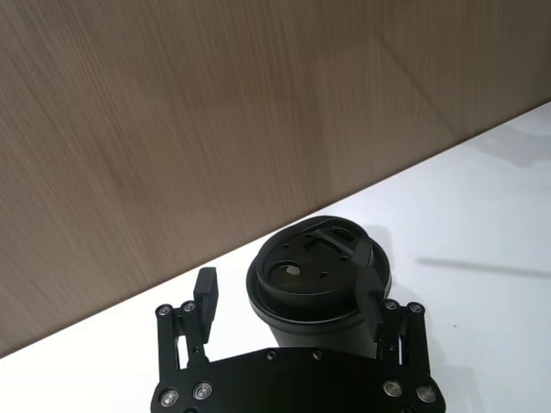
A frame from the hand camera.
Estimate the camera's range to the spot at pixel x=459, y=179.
About 0.441 m

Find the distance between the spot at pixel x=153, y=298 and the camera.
About 0.381 m

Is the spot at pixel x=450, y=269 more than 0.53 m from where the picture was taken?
No

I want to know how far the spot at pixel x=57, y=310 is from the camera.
About 0.352 m

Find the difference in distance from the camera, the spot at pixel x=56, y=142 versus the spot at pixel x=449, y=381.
About 0.048 m

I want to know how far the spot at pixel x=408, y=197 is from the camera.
About 0.437 m

